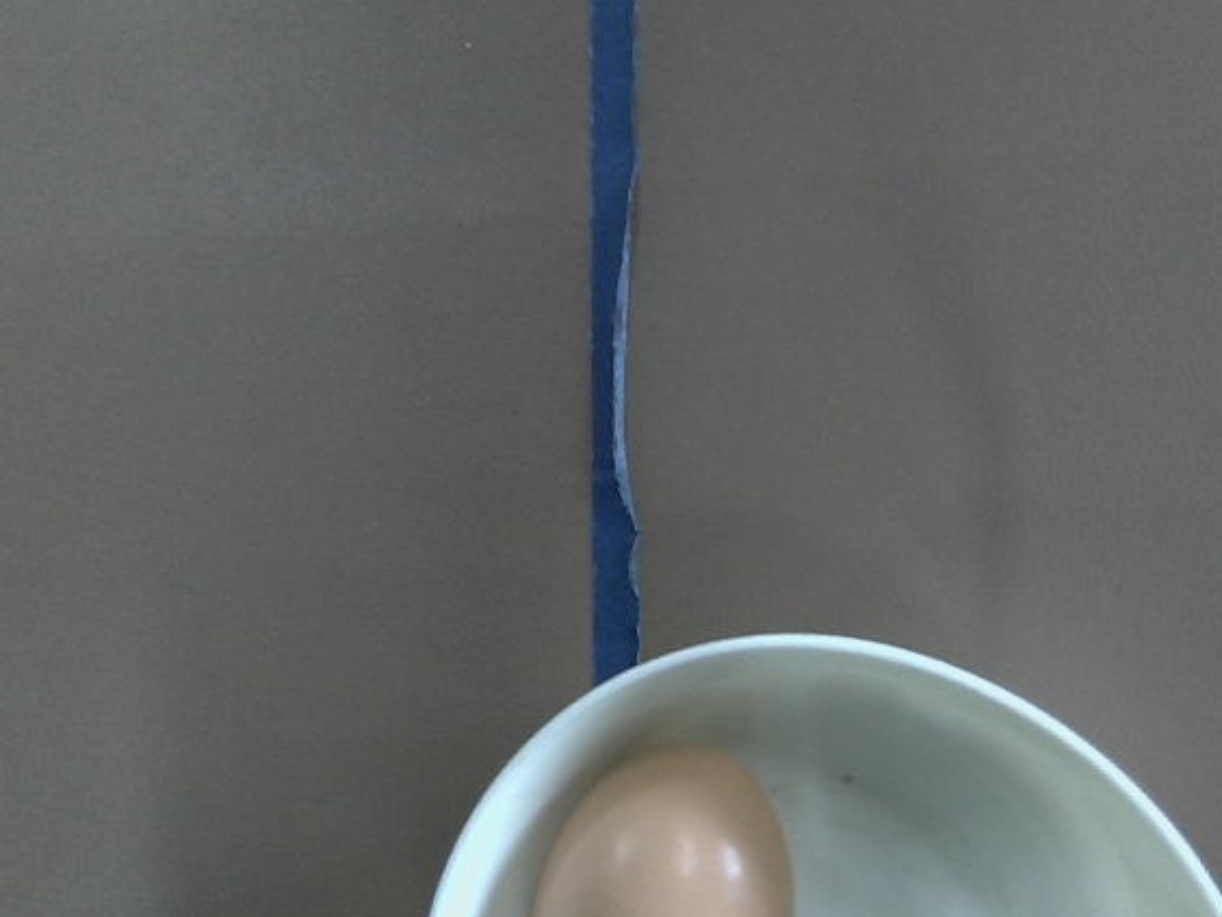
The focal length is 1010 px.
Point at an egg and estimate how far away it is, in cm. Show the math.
Location: (666, 883)
Endpoints: (544, 868), (789, 868)
Apparent size = 789 − 544 = 245 px
Actual size ≈ 4.0 cm
Distance from the camera = focal length × actual size ÷ apparent size = 1010 × 4.0 ÷ 245 = 16.5 cm
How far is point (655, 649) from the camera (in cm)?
20.0
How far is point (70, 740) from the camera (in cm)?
23.5
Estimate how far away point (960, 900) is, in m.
0.18
